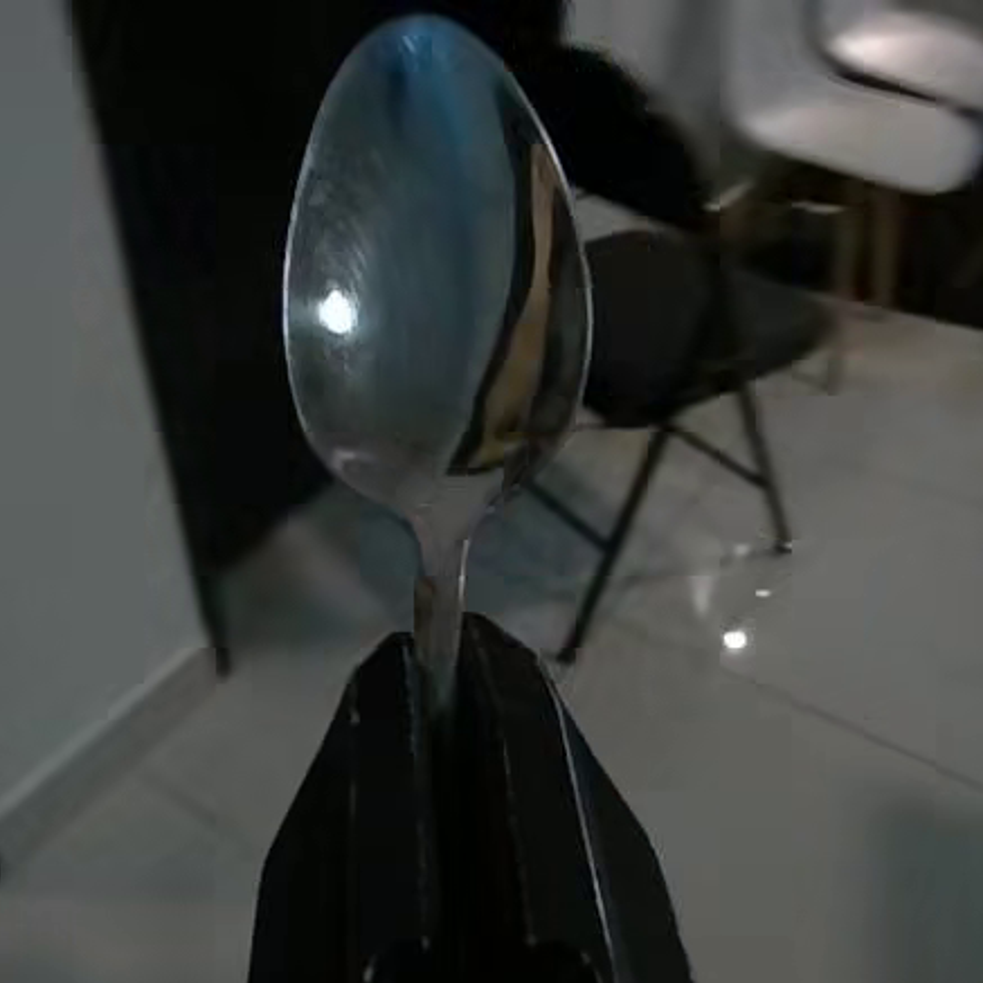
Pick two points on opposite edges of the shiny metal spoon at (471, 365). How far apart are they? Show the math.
Real size ≈ 4.0 cm
Endpoints: (289, 365), (585, 365)
Size in the image = 585 - 289 = 296 px
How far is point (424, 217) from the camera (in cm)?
11.4
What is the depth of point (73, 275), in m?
0.80
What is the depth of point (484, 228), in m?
0.11
